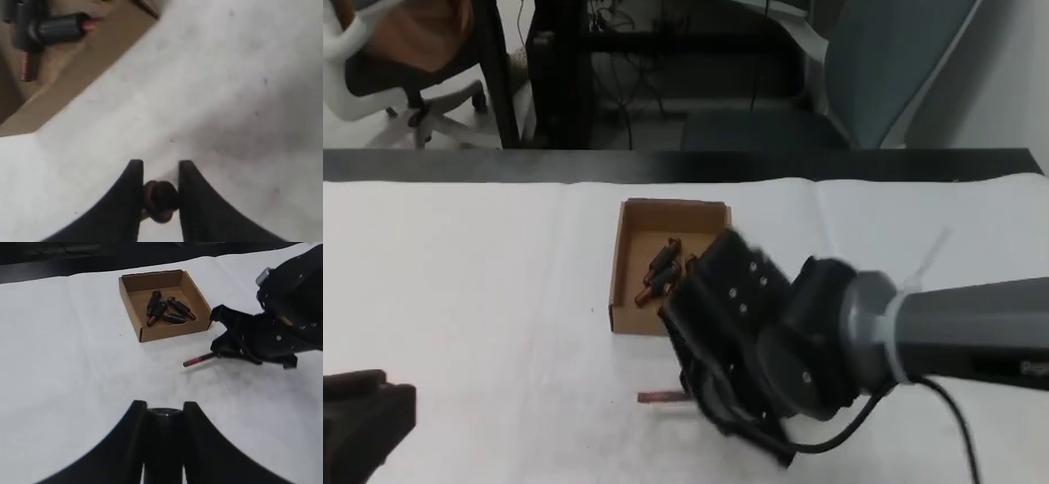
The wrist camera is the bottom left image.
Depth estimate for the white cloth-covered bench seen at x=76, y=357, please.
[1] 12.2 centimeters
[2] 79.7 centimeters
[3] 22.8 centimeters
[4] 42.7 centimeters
4
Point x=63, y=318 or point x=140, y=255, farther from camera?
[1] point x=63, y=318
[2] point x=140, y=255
2
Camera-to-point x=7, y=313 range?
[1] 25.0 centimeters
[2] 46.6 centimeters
2
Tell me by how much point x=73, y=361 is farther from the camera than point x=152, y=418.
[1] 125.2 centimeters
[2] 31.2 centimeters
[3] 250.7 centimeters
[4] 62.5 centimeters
2
